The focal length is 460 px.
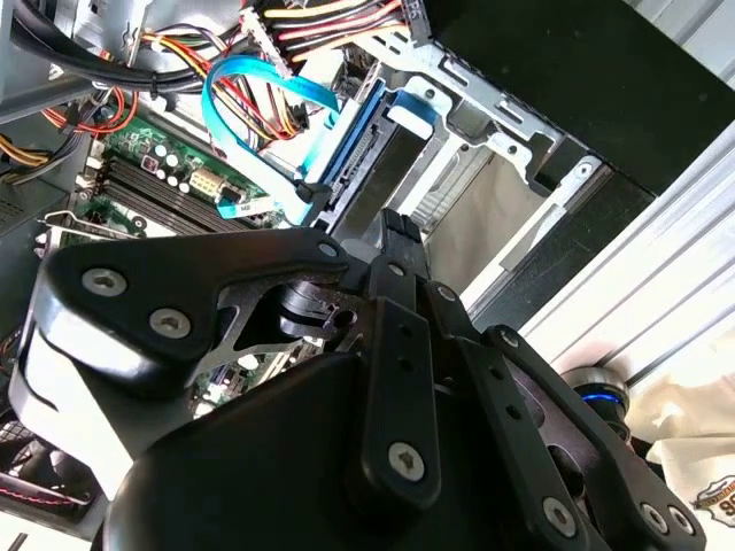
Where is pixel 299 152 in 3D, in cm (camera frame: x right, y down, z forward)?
(-4.8, -8.7, 32.7)

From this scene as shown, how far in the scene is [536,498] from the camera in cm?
6.8

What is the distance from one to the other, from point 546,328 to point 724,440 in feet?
1.25

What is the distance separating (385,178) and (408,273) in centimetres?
6.3

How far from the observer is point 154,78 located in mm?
258

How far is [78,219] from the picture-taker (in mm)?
338

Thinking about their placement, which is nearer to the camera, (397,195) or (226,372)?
(397,195)

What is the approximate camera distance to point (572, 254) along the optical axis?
6.51 inches

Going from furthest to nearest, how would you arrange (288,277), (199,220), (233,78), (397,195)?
(199,220), (233,78), (397,195), (288,277)

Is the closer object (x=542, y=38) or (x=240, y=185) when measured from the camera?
(x=542, y=38)

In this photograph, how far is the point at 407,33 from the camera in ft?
0.45

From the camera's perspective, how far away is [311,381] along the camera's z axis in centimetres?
7.9

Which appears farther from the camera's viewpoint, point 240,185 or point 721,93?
point 240,185

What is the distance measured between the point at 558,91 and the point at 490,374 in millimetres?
94

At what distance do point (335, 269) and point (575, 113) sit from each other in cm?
9.1

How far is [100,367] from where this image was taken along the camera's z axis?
6.9cm

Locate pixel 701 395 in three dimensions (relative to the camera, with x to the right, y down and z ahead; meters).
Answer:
(0.444, 0.162, 0.595)

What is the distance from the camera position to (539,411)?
0.11 meters

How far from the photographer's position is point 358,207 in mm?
185

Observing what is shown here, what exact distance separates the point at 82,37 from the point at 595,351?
44.8 centimetres

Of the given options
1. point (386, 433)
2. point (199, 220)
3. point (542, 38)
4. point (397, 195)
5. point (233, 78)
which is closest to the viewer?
point (386, 433)

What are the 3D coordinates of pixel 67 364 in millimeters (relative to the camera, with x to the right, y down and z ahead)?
(-46, 14, 70)
